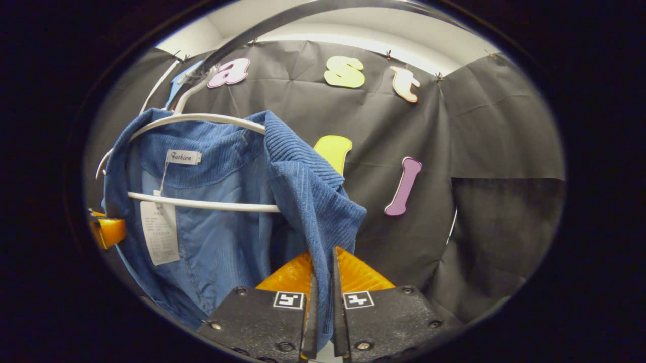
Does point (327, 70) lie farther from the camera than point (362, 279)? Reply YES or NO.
YES
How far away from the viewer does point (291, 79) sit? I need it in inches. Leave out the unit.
21.6
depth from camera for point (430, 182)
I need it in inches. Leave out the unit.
25.8
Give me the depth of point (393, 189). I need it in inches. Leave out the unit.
24.6
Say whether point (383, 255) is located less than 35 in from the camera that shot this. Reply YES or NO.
YES
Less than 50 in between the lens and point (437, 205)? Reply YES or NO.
YES
